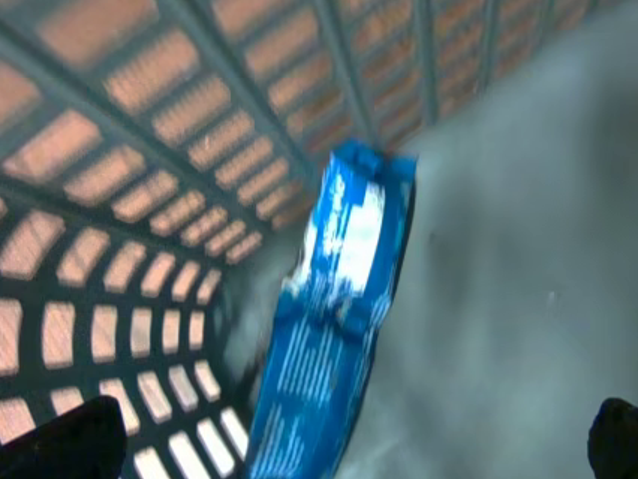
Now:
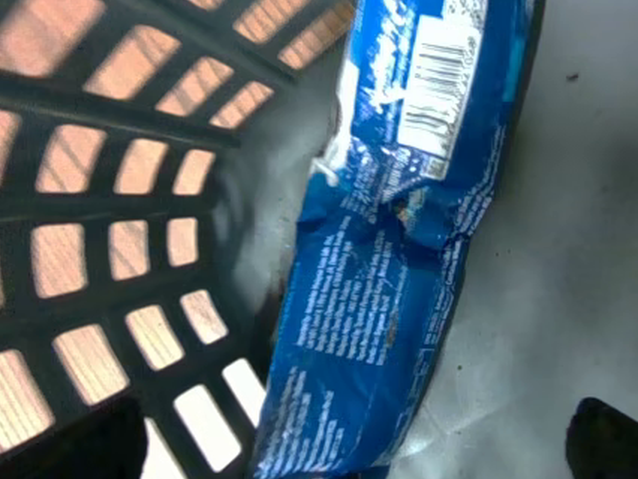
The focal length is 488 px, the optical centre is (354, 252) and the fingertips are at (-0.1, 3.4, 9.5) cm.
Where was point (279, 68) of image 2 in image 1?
[269, 226]
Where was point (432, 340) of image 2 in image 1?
[357, 390]
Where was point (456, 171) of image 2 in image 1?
[370, 288]
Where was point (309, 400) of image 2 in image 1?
[283, 423]
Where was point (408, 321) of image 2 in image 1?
[343, 376]
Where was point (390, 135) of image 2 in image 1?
[333, 265]
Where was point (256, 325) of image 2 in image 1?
[239, 388]
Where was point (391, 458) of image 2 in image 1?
[331, 478]
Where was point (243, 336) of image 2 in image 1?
[230, 394]
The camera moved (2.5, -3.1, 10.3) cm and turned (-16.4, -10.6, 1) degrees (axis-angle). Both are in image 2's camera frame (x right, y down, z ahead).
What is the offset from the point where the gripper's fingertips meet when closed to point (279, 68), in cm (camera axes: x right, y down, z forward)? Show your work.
In image 1: (269, 226)
Lens distortion: small
Corrected for the turn = (269, 226) rotated by (16.4, 10.6, -1) degrees = (357, 82)
Disparity in x = 357 - 279 = 78 px
Pixels from centre = 357 - 354 = 3 px
Depth = (focal length * move right - pixels from centre * move ahead) / disparity = (488 * 2.5 - 3 * 10.3) / 78 = (1220 - 30.9) / 78 = 1189.1 / 78 = 15.2 cm
Right of the camera = (x - centre x) * depth / focal length = (279 - 354) * 15.2 / 488 = -2.3 cm
Down from the camera = (y - centre y) * depth / focal length = (68 - 252) * 15.2 / 488 = -5.7 cm
From the fingertips = (right, down, depth) - fingertips = (-2.3, -5.7, 15.2) - (-0.1, 3.4, 9.5) = (-2.2, -9.1, 5.7) cm
Is that point where the fingertips would close? no
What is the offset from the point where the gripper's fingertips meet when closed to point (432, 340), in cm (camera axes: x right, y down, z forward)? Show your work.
In image 1: (357, 390)
Lens distortion: small
Corrected for the turn = (357, 390) rotated by (16.4, 10.6, -1) degrees = (448, 247)
Disparity in y = 247 - 340 = -93 px
Pixels from centre = 247 - 252 = -5 px
Depth = (focal length * move down - pixels from centre * move ahead) / disparity = (488 * (-3.1) - (-5) * 10.3) / (-93) = (-1512.8 - (-51.5)) / (-93) = -1461.3 / (-93) = 15.7 cm
Right of the camera = (x - centre x) * depth / focal length = (432 - 354) * 15.7 / 488 = 2.5 cm
Down from the camera = (y - centre y) * depth / focal length = (340 - 252) * 15.7 / 488 = 2.8 cm
From the fingertips = (right, down, depth) - fingertips = (2.5, 2.8, 15.7) - (-0.1, 3.4, 9.5) = (2.6, -0.6, 6.2) cm
Is that point where the fingertips would close? no
